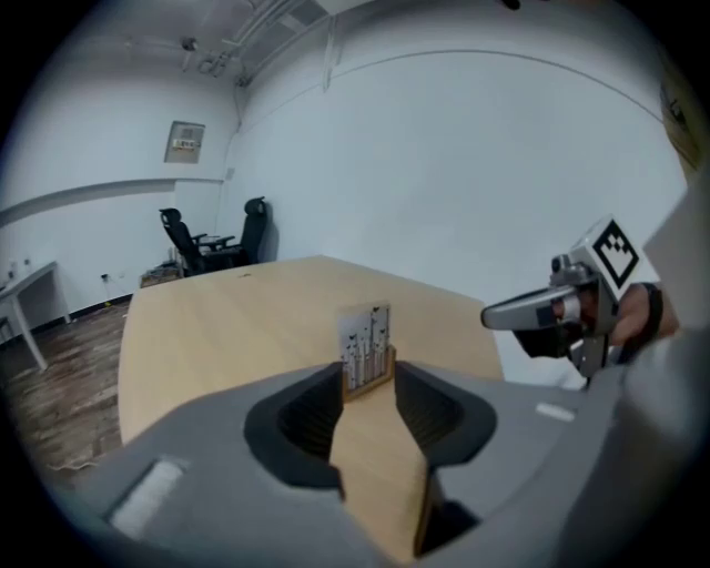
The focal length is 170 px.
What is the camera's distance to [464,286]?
707 millimetres

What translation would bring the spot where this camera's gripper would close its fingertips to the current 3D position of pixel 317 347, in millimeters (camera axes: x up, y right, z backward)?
(-76, -95, -205)

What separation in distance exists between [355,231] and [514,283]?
2.768ft

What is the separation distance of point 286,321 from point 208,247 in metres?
1.744

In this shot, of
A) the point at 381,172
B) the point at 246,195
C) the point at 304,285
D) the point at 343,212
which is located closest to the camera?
the point at 304,285

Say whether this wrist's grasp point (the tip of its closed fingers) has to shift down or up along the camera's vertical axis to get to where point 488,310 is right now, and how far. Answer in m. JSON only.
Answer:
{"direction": "up", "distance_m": 0.022}

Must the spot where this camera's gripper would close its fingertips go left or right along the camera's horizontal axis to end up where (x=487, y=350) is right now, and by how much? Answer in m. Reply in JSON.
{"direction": "right", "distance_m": 0.322}

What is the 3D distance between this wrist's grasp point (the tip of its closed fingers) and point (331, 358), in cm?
21.3

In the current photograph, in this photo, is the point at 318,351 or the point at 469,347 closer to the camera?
the point at 318,351

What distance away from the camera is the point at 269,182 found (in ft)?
4.172

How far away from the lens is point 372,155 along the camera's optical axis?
78.5 centimetres

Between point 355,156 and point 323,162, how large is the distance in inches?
10.03

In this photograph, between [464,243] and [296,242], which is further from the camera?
[296,242]

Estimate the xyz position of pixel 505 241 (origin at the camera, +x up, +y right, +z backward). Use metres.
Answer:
(0.176, 0.611, -0.574)

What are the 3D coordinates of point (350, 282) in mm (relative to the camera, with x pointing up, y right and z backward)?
(1, -47, -682)

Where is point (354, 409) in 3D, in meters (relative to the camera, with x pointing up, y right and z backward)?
(-0.178, -0.010, -0.201)

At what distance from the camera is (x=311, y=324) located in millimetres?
382

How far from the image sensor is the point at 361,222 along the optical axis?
2.992 feet

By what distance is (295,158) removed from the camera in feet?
3.479

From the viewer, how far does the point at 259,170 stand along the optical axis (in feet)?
4.347

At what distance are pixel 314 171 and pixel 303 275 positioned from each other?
799mm

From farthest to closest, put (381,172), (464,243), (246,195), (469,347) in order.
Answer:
(246,195) > (381,172) > (464,243) > (469,347)

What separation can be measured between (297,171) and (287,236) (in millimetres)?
515

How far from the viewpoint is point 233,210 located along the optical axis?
5.372ft

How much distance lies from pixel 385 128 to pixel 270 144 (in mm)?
1186

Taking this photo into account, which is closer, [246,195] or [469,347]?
[469,347]

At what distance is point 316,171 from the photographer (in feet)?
3.247
